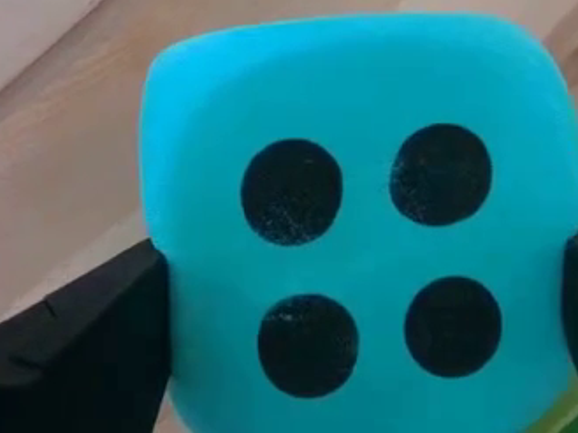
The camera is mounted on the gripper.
Centering the tool tip on the die at [362, 164] calls for a sideways translation of 0.3 centimetres to the left.
The picture puts the die at [362, 164] at a depth of 9.1 centimetres.
